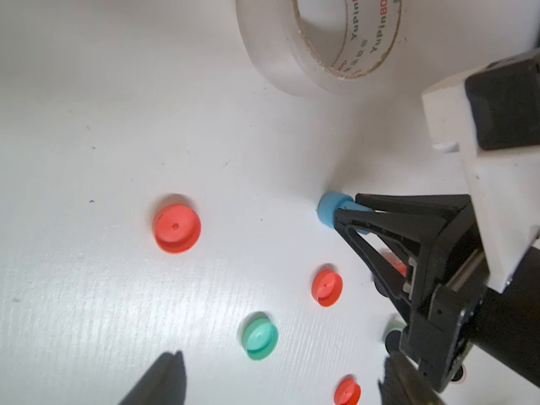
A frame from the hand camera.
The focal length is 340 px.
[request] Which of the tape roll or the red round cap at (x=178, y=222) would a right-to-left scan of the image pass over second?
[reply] the red round cap
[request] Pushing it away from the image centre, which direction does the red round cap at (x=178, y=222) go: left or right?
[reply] left
